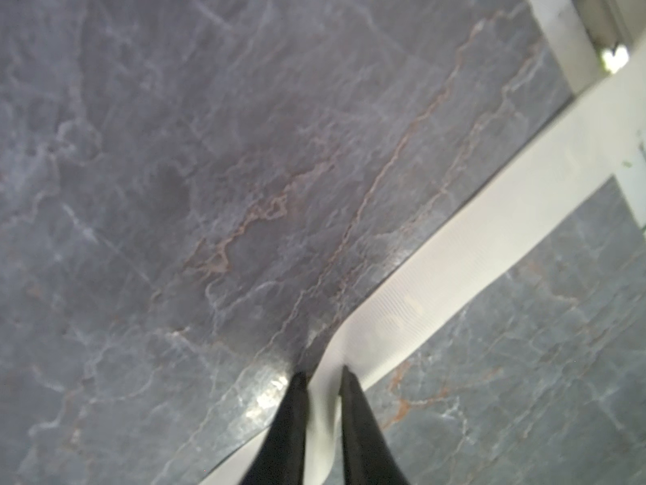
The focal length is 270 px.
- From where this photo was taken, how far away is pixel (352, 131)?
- About 71 millimetres from the camera.
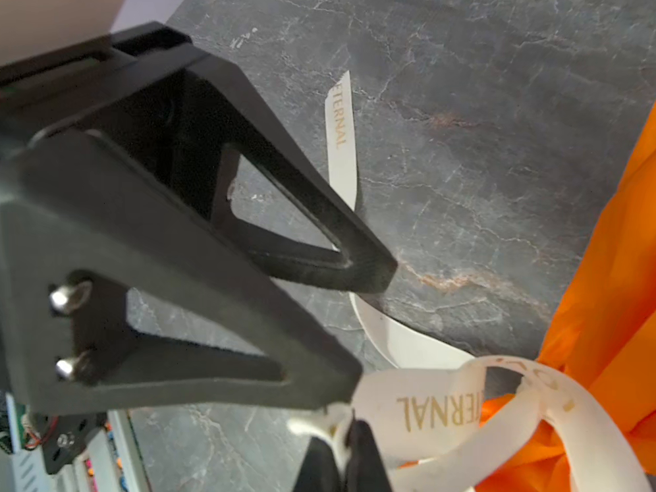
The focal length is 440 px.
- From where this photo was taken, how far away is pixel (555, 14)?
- About 295 millimetres from the camera.
